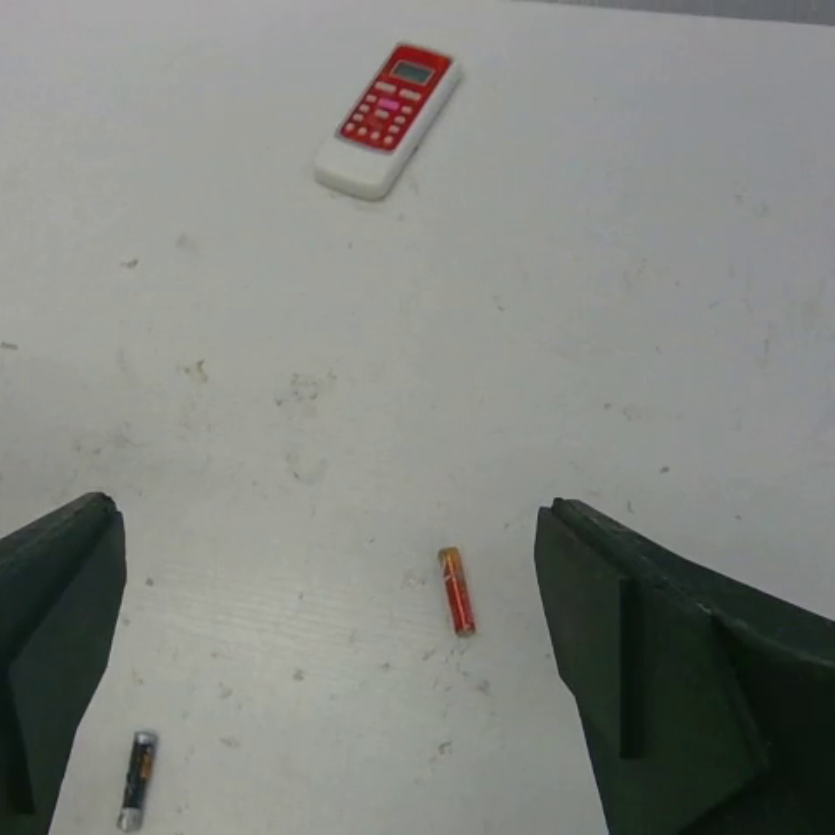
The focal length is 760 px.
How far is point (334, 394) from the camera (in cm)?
44.1
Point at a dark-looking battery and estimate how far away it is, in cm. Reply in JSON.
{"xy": [146, 740], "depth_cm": 36.3}
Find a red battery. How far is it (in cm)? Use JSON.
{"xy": [449, 555], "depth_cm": 38.6}
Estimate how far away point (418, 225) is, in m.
0.49
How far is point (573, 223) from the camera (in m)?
0.48
